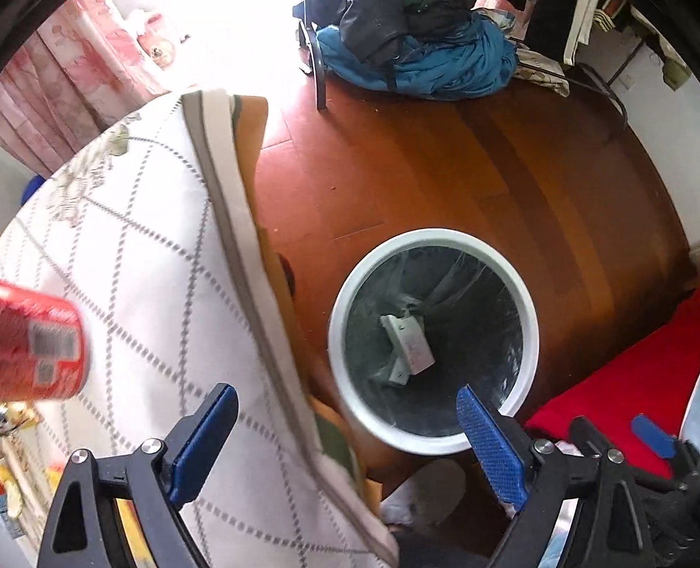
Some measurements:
**What depth does the camera see point (249, 229) at?**
approximately 208 mm

**Point (175, 252) or point (325, 292): which one is farther away from the camera?**
point (325, 292)

**I need to know: is point (144, 204) nearer the camera than point (258, 114) is?**
yep

**For this image, determine the depth of point (163, 318).**
approximately 140 mm

**What depth would a depth sensor at the camera report for point (333, 123)?**
approximately 685 mm

